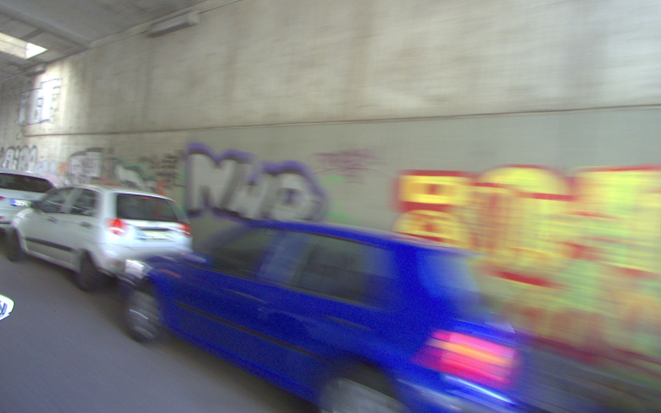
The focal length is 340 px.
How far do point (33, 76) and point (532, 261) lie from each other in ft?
51.7

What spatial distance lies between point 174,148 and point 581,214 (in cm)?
710

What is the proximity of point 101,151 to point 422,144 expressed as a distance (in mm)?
8531

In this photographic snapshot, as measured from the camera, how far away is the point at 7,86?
13.4 m

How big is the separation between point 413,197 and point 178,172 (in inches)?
199

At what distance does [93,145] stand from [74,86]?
2.27 meters

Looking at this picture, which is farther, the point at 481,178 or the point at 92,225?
the point at 92,225

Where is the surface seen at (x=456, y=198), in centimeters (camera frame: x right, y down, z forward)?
(150, -20, 408)

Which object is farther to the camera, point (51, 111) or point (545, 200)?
point (51, 111)

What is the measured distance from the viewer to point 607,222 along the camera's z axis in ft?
10.9

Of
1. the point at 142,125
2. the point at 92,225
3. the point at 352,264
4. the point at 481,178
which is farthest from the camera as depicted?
the point at 142,125

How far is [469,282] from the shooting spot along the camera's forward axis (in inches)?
122

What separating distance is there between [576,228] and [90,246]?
6.02 meters

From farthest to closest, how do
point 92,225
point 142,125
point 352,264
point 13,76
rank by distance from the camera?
point 13,76
point 142,125
point 92,225
point 352,264

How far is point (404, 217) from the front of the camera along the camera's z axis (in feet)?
14.4

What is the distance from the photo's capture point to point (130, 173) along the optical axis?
8.03 m

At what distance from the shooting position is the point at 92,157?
911cm

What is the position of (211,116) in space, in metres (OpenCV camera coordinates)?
(-2.33, -1.86, 6.59)

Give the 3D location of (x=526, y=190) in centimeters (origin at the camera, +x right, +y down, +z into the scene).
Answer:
(212, -27, 369)

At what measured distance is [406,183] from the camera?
4.40 metres

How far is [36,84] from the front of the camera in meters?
11.7

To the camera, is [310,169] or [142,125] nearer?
[310,169]

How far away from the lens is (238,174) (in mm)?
6065
